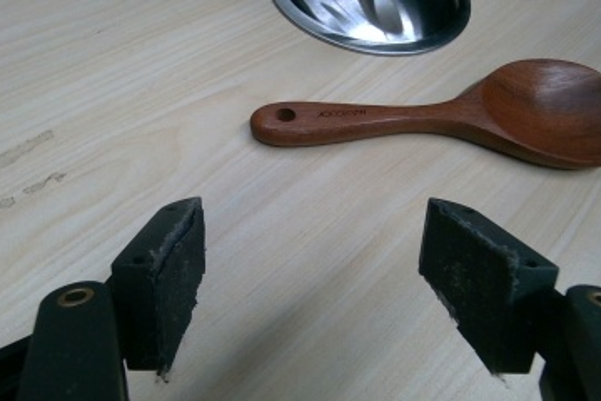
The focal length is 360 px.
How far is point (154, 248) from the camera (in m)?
0.073
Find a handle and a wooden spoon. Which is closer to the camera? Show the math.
Handle: pixel (287, 122), depth ~ 17.9 cm
Wooden spoon: pixel (546, 112), depth ~ 20.6 cm
Depths: 17.9 < 20.6
Closer: handle
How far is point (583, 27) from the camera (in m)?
0.260
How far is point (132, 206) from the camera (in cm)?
16.4
